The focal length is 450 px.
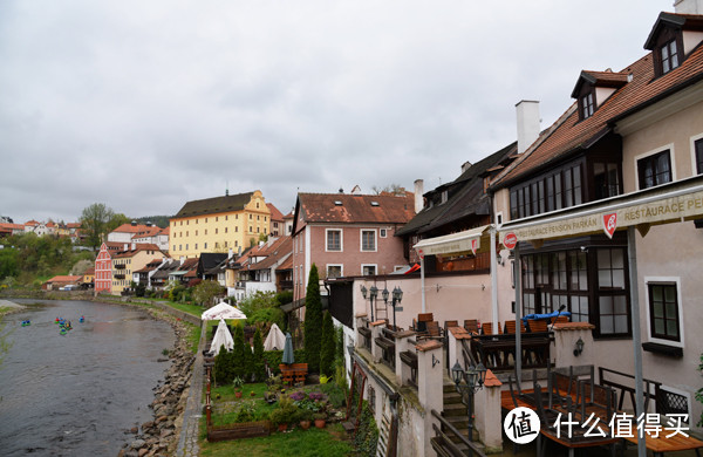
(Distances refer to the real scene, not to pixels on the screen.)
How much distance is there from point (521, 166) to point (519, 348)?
8581 mm

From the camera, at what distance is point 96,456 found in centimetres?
1529

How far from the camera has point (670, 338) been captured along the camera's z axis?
940cm

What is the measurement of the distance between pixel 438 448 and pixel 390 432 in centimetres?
220

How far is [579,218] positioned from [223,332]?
837 inches

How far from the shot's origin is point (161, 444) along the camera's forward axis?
14.5m

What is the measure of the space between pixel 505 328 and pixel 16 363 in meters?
34.5

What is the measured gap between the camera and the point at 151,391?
77.5 ft

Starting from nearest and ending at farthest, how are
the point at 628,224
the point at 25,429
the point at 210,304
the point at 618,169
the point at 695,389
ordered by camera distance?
the point at 628,224, the point at 695,389, the point at 618,169, the point at 25,429, the point at 210,304

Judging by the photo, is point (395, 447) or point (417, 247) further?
point (417, 247)

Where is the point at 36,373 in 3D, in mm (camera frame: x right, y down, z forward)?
(-19761, 9089, 28219)

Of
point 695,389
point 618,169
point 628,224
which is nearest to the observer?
point 628,224

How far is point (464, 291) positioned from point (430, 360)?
10347 millimetres

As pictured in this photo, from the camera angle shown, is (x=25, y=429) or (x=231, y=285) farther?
(x=231, y=285)

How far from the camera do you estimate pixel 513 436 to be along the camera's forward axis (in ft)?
23.0

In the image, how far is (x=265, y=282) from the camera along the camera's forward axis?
40.0 metres

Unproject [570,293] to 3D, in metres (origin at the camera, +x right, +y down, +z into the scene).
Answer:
(5.72, 1.70, 11.76)

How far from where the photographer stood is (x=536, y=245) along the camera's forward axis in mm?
8125

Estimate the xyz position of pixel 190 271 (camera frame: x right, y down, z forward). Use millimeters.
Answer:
(-27860, 7396, 77688)

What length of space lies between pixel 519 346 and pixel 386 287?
26.4 ft

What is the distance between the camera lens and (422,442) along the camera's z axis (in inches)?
298

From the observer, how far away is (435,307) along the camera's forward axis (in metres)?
18.2
